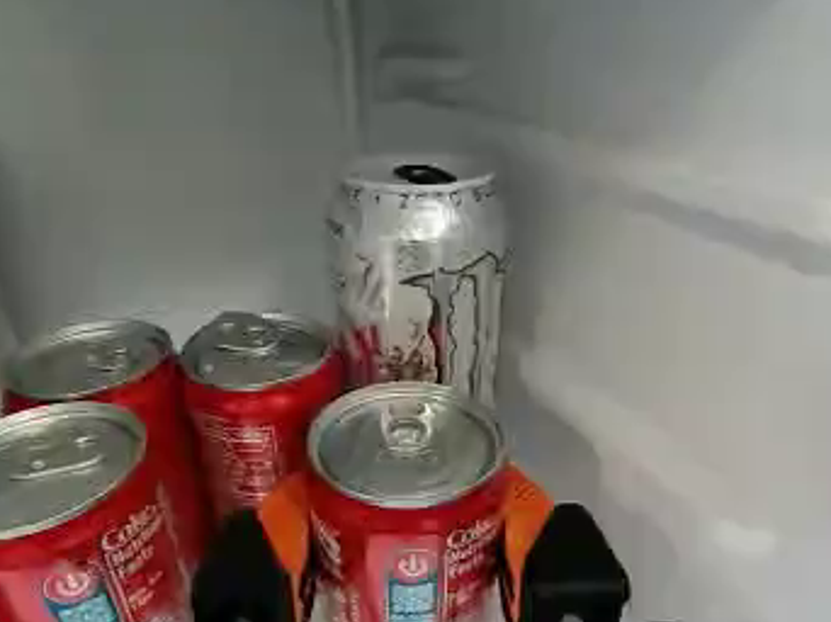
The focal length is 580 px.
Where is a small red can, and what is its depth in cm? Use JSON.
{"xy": [263, 370], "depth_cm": 19.1}
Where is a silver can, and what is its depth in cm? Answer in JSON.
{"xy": [419, 229], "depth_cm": 18.4}
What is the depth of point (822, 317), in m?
0.13
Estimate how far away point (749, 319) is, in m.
0.14
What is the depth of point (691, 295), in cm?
15.5
